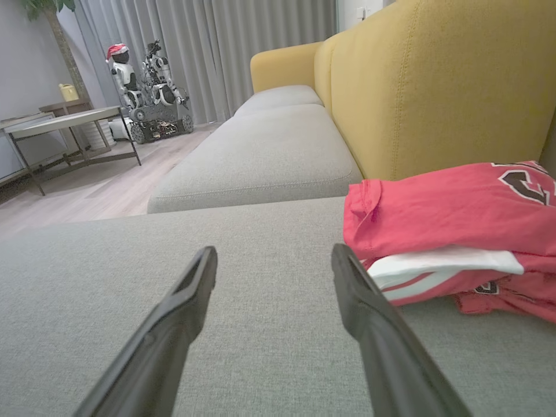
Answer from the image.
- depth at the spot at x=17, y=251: 47 centimeters
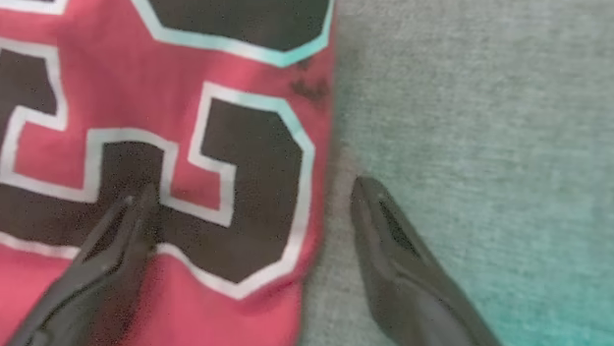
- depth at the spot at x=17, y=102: 9 centimeters
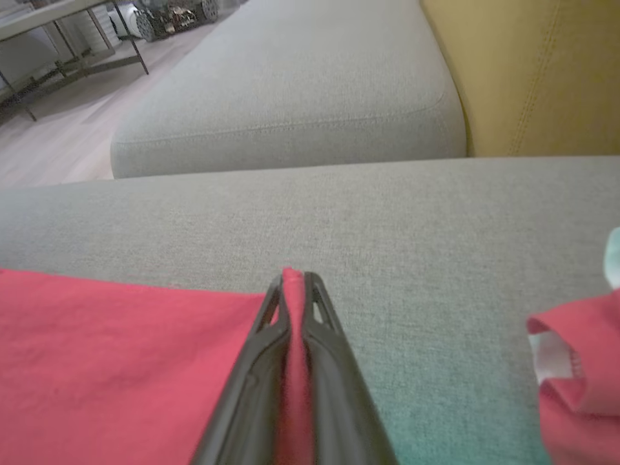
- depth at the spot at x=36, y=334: 13 centimeters
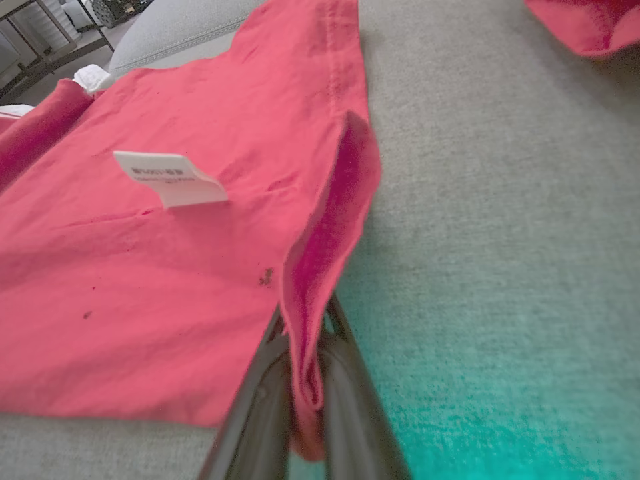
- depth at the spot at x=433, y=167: 13 centimeters
